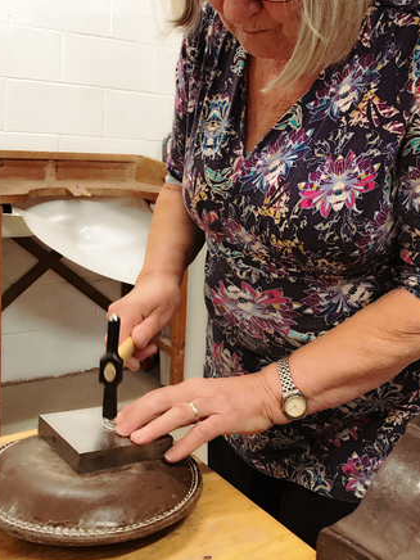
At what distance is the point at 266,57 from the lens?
36.6 inches

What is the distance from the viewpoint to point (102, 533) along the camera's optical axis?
717 millimetres

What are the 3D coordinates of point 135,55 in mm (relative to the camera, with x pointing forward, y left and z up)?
(2966, 369, 1108)

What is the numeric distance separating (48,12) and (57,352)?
1.66m

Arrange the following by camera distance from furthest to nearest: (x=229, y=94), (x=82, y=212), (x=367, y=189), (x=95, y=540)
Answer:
(x=82, y=212), (x=229, y=94), (x=367, y=189), (x=95, y=540)

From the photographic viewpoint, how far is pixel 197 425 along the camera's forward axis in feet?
2.76

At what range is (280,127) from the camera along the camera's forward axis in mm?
910

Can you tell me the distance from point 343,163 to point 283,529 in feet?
1.64

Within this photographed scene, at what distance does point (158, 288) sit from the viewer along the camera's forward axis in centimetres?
112

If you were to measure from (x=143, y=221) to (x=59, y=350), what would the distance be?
992 millimetres

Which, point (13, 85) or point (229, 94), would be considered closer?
point (229, 94)

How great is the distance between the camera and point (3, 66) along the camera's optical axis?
104 inches

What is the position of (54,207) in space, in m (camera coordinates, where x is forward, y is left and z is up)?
(2.41, 0.61, 0.29)

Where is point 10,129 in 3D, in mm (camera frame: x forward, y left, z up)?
(2736, 900, 682)

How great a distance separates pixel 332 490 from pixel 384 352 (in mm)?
289

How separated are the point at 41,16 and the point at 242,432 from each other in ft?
7.92

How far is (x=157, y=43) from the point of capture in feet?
9.84

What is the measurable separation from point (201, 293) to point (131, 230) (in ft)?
1.35

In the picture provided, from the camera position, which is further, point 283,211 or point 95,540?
point 283,211

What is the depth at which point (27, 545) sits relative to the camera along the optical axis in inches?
30.4

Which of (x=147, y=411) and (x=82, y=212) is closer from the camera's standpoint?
(x=147, y=411)

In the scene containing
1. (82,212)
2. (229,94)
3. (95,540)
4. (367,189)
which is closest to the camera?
(95,540)

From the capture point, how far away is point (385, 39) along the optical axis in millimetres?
832
